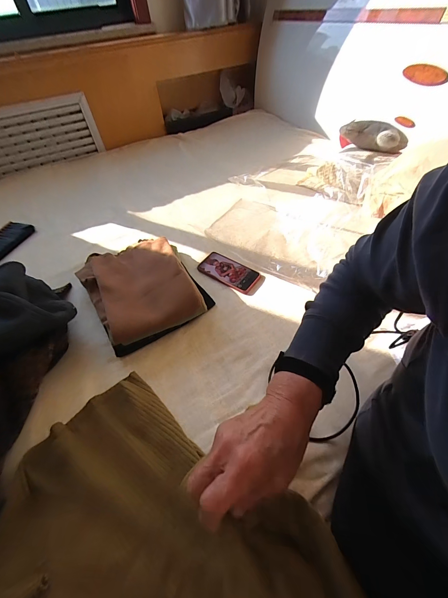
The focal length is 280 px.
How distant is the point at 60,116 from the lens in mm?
1161

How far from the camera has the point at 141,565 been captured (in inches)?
14.43

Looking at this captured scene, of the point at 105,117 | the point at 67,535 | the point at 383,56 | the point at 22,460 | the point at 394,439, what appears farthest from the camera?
the point at 105,117

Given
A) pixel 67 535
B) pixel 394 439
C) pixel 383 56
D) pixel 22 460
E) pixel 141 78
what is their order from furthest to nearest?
1. pixel 141 78
2. pixel 383 56
3. pixel 22 460
4. pixel 67 535
5. pixel 394 439

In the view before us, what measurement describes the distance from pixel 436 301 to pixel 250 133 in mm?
1325

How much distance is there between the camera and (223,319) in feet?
2.137

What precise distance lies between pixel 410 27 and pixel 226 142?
2.545 feet

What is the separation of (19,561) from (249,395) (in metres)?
0.393

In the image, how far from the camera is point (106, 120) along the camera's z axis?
1.286 metres

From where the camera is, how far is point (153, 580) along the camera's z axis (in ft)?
1.167

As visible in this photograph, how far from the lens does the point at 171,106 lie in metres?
1.307

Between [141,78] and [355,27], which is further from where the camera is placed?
[141,78]

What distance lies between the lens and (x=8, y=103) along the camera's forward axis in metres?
1.079

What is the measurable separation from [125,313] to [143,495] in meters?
0.322

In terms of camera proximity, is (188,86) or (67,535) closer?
(67,535)

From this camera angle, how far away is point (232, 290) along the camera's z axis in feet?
2.300

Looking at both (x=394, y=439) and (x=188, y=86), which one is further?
(x=188, y=86)

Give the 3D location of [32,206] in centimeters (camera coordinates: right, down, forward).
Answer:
(-66.4, -32.1, 97.9)

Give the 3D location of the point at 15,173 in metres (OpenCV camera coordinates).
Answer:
(-0.935, -0.562, 1.268)

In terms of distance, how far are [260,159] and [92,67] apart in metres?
0.729

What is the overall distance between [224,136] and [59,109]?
0.681m

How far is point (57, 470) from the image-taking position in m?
0.441

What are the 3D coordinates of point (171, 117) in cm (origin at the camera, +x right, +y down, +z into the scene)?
(-26.0, -90.0, 138.7)
